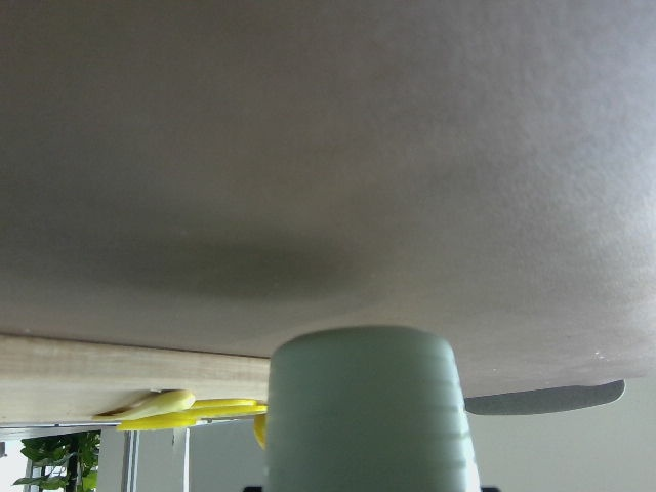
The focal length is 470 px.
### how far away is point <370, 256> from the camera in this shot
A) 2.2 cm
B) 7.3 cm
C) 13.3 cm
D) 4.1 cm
C

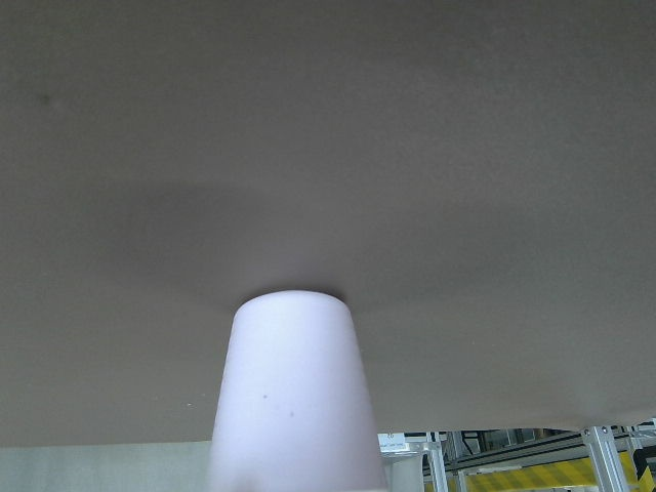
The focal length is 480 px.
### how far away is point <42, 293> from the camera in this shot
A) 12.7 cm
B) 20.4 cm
B

